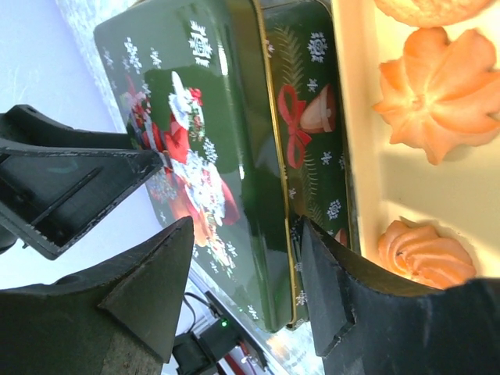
1. If this photo were flipped vertically, would the orange swirl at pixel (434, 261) appear on the left or right side of the gripper?
Right.
2. Swiping the orange swirl toward the gripper: left or right, from the camera's view?
Left.
